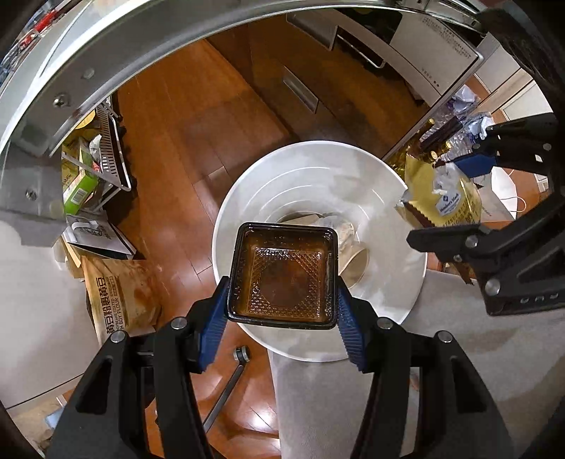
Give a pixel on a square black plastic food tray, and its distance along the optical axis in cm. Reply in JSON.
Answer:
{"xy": [283, 275], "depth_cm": 10.8}

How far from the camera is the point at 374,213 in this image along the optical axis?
1.099 feet

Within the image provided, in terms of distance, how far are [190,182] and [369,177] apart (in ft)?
2.231

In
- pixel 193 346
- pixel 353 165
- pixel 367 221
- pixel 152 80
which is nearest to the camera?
pixel 193 346

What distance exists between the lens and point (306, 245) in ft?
0.382

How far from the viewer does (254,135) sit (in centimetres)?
79.5

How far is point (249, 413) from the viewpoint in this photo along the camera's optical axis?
0.649 meters

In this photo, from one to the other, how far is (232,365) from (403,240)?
724 mm

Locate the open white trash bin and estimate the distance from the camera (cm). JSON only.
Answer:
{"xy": [311, 166], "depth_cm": 30.2}

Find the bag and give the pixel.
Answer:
(441, 198)

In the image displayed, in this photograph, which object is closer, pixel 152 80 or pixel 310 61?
pixel 310 61

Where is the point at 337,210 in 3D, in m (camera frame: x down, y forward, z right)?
(-0.040, 0.412, 0.111)

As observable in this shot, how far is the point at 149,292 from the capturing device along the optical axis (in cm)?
62.8

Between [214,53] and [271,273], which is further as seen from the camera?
[214,53]

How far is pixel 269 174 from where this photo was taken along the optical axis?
28.0 centimetres

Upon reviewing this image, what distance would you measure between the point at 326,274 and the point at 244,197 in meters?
0.190

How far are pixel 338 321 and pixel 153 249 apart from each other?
0.814 meters

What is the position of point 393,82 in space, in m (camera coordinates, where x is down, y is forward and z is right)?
(-0.225, 0.241, 0.173)

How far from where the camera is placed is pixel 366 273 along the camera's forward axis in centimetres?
36.6

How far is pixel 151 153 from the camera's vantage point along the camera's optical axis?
779mm
